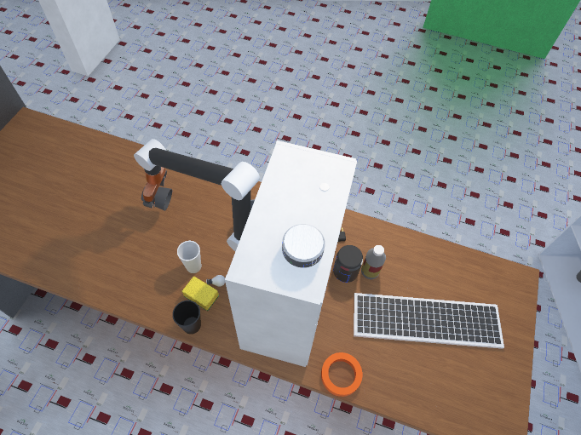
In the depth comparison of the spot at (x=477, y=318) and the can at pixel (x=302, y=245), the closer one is the can at pixel (x=302, y=245).
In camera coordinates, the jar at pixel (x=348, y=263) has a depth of 4.5 feet.
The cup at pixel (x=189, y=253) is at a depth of 4.7 feet.
